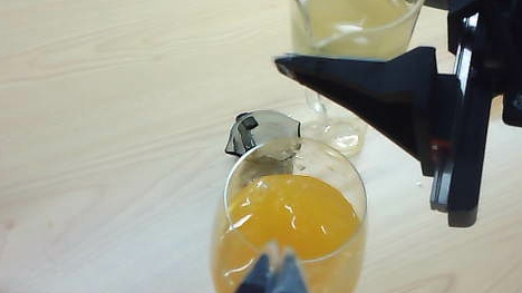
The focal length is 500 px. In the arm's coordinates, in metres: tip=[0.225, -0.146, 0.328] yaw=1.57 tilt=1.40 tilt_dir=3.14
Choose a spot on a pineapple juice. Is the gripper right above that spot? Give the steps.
Pineapple juice: pixel (351, 12)
Going straight down, the gripper lands: below the picture
Error right in the picture ≈ 0.021 m
Error up in the picture ≈ 0.135 m
Picture right, in the arm's axes = (cos(yaw), sin(yaw)) = (cos(1.57), sin(1.57)) = (0.001, 1.000)
Picture up, in the arm's axes = (-sin(yaw), cos(yaw)) = (-1.000, 0.001)
Move = error right × picture right + error up × picture up = 0.021 × (0.001, 1.000) + 0.135 × (-1.000, 0.001) = (-0.135, 0.021) m
New position = tip + move = (0.225, -0.146) + (-0.135, 0.021) = (0.090, -0.125) m
Length of the move = √((-0.135)² + 0.021²) = 0.137 m
Lined up (within 0.02 m)? 0.137 ≥ 0.02, so no
